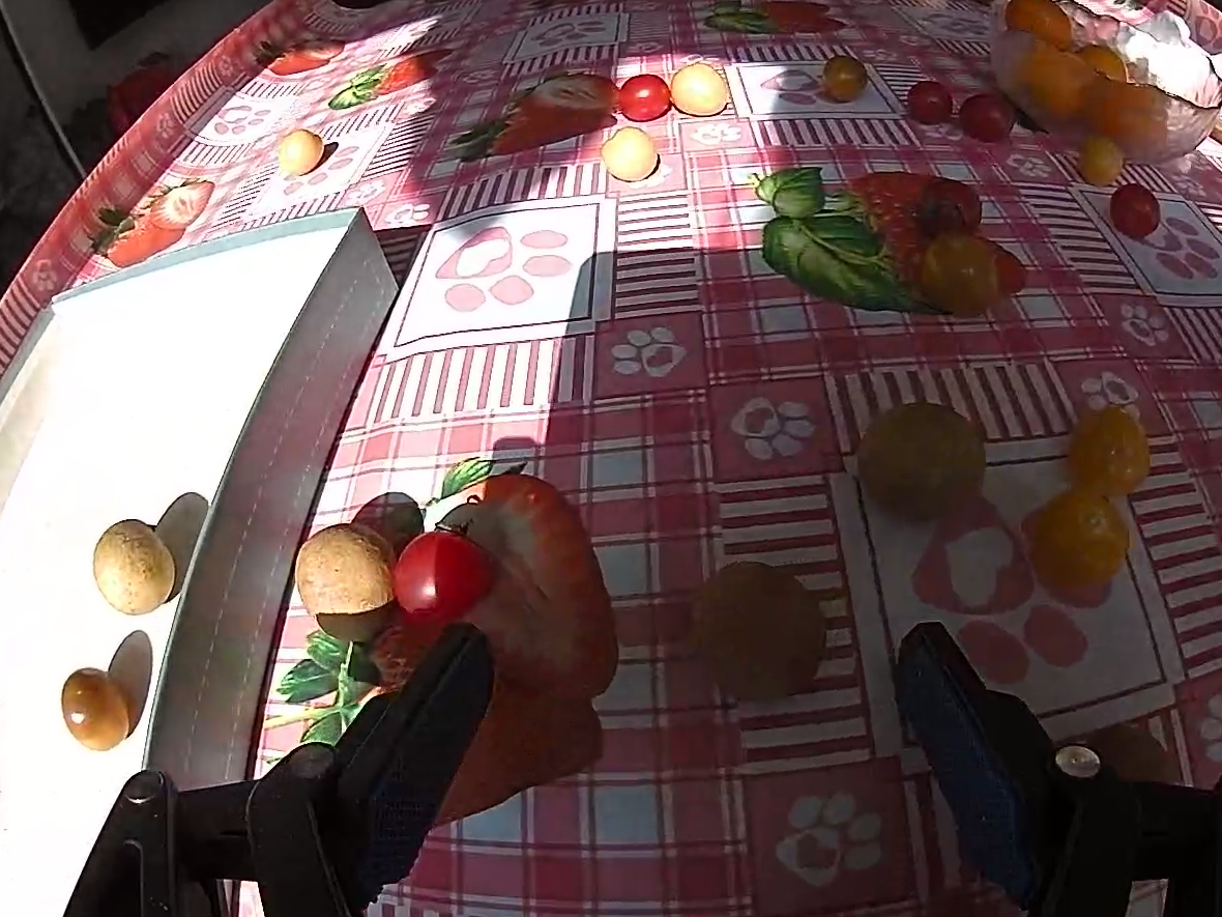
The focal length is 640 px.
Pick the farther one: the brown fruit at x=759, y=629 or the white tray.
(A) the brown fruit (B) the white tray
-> B
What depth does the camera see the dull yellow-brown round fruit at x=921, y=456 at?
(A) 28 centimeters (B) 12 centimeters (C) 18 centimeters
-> B
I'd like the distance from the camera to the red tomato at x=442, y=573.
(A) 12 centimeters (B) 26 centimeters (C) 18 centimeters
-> A
